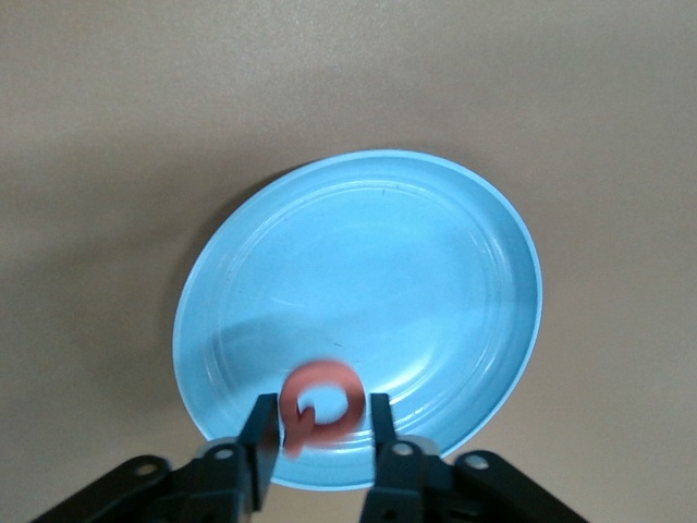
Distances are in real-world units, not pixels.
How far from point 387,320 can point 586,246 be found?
0.452 ft

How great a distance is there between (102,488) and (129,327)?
121 mm

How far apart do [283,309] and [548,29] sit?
0.20 m

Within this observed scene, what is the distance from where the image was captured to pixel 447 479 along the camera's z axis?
0.11 meters

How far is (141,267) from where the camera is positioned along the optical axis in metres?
0.20

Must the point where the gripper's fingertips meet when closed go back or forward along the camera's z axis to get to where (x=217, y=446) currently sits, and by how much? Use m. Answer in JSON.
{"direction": "back", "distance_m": 0.044}

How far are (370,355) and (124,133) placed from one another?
0.17 metres

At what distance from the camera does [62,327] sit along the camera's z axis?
20.0 centimetres

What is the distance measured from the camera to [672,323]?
1.020ft

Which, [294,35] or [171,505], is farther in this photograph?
[294,35]

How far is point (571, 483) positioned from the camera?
13.61 inches

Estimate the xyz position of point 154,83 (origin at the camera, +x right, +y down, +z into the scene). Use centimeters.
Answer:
(-8.3, -7.6, 17.7)

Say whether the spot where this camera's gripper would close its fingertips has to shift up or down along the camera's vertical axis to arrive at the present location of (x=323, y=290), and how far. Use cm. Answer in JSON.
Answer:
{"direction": "up", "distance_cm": 4.5}

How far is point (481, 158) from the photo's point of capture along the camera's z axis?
0.23 metres

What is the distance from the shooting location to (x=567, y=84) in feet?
0.74

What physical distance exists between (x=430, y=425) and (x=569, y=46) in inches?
9.07

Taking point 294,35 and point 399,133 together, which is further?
point 399,133

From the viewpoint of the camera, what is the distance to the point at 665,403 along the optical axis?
34.3 centimetres

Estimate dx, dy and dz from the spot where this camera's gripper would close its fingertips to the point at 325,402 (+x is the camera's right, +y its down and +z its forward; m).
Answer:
(-0.004, 0.021, 0.081)

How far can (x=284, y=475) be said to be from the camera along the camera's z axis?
0.783 feet

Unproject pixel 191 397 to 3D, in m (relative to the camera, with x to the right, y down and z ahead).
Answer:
(-0.078, 0.065, 0.205)

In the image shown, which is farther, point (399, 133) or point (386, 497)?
point (399, 133)

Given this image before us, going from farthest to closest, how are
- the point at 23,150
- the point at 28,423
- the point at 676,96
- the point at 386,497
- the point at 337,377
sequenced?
the point at 676,96, the point at 28,423, the point at 23,150, the point at 337,377, the point at 386,497

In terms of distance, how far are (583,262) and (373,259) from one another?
0.14 meters

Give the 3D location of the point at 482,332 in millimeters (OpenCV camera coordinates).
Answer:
(80, 42, 256)

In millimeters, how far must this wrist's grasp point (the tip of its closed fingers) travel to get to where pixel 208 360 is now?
78

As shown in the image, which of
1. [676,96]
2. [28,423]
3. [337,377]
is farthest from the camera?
[676,96]
